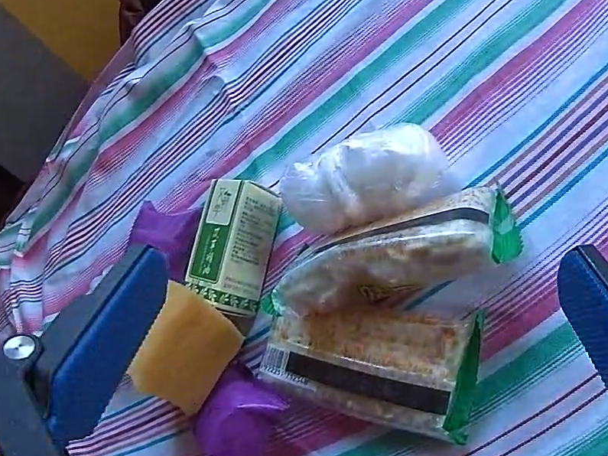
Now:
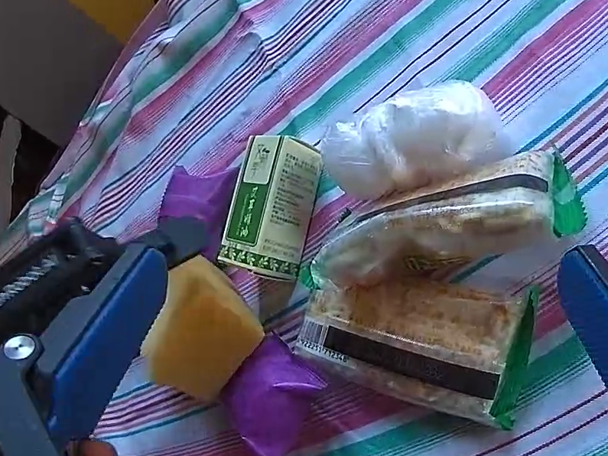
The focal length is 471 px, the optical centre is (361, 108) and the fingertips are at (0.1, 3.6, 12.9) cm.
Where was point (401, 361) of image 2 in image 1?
[359, 382]
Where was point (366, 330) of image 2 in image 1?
[325, 355]
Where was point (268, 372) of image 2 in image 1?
[235, 395]
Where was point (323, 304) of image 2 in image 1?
[284, 331]
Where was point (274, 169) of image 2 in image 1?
[234, 211]
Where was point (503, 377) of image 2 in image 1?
[454, 395]
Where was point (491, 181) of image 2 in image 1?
[436, 215]
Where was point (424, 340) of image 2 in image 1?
[379, 362]
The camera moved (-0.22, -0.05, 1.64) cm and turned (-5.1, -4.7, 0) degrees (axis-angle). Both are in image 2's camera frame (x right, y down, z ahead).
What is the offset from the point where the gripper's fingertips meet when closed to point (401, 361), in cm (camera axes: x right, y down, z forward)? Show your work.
Match in image 1: (359, 382)
Lens distortion: too large to triangulate
Depth by eye ≈ 15.9 cm
Right of the camera ≈ 1.5 cm
Down from the camera ≈ 9.6 cm
From the fingertips = (right, down, depth) - fingertips = (1.5, 9.6, 15.9) - (0.1, 3.6, 12.9) = (1.4, 6.0, 3.0) cm
Between the fingers? no
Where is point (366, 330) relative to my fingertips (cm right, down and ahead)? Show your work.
Match in image 1: (325, 355)
Lens distortion: too large to triangulate
Depth by eye ≈ 17.5 cm
Right of the camera ≈ 0.2 cm
Down from the camera ≈ 9.0 cm
From the fingertips = (right, down, depth) - fingertips = (0.2, 9.0, 17.5) - (0.1, 3.6, 12.9) = (0.1, 5.4, 4.6) cm
Between the fingers? no
